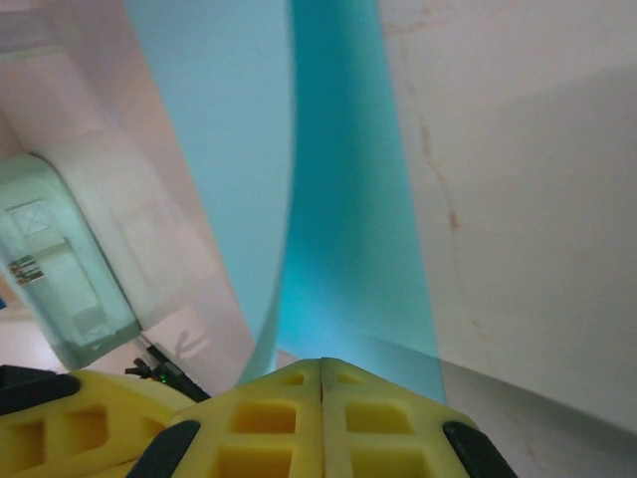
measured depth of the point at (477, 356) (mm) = 84
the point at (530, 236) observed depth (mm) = 63
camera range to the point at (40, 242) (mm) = 409
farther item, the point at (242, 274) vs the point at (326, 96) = point at (242, 274)
